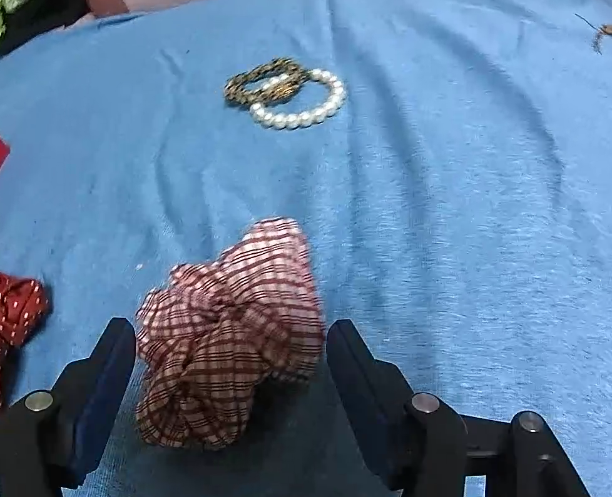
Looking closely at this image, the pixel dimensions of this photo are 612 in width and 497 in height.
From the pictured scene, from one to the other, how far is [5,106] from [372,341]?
55.0cm

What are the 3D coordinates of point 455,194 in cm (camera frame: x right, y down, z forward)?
(8.0, -2.7, 19.0)

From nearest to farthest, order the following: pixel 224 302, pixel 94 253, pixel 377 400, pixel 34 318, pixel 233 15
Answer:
pixel 377 400
pixel 224 302
pixel 34 318
pixel 94 253
pixel 233 15

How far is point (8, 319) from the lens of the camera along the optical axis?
16.1cm

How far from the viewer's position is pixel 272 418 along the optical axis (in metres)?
0.144

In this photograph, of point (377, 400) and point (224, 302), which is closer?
point (377, 400)

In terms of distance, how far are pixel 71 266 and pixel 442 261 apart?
21.0cm

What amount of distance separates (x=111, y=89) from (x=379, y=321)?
1.137 feet

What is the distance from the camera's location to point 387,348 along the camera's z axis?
6.06 inches

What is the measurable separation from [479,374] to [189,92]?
0.295 m

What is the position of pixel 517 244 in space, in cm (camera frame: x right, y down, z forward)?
(10.5, 0.0, 16.8)

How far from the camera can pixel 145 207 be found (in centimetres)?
22.5

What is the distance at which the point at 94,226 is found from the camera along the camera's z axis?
22.3cm

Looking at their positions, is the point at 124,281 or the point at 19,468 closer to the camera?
the point at 19,468

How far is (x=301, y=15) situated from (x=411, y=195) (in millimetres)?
268

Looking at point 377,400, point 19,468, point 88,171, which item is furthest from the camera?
point 88,171

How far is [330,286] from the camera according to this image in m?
0.174

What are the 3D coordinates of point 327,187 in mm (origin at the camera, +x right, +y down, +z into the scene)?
(12, -33, 210)

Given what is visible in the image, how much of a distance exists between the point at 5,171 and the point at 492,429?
0.418m

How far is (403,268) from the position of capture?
0.569 feet

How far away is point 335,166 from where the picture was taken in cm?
21.8

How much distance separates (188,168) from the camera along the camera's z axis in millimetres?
240

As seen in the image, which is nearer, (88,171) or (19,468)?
(19,468)
